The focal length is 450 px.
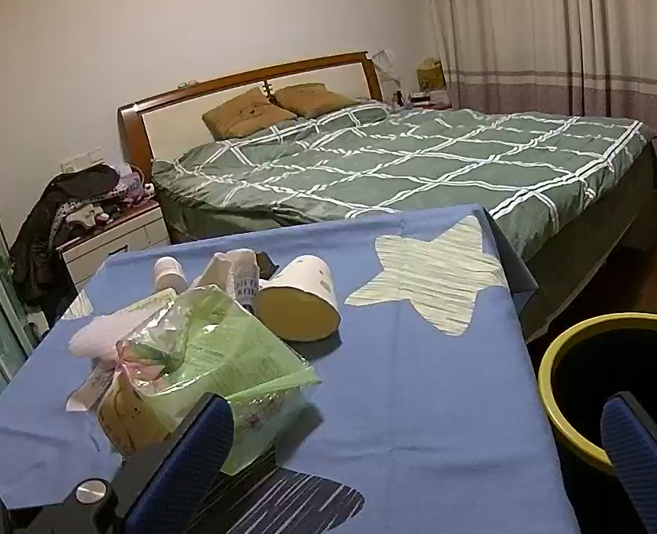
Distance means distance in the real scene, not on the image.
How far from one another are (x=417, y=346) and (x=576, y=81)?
9.882 ft

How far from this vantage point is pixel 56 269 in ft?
6.41

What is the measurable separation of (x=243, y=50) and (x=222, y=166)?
3.288ft

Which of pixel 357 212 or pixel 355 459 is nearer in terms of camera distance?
pixel 355 459

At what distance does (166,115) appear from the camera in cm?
241.2

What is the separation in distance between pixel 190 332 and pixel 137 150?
7.750 feet

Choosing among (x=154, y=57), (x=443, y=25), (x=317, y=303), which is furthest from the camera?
(x=443, y=25)

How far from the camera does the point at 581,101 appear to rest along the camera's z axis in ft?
8.48

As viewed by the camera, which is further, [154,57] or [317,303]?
[154,57]

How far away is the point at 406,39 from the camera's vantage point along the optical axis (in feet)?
11.05

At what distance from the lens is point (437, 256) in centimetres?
53.2

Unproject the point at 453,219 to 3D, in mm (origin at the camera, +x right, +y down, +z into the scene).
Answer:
(169, -65, 588)

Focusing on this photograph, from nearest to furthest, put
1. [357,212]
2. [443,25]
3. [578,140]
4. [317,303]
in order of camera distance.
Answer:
[317,303], [357,212], [578,140], [443,25]

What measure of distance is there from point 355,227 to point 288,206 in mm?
808

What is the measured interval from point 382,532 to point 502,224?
86.1 cm

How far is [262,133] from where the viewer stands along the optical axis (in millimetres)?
2413

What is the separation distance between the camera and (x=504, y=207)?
1.04 meters

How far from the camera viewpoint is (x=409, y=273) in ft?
1.69

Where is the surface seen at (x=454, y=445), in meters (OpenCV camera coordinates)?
(0.084, 0.125, 0.286)

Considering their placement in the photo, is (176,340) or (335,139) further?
(335,139)

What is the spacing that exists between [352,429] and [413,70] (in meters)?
3.71

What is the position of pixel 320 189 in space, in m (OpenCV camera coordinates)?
(-0.032, -0.264, 1.518)

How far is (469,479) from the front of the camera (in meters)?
0.26
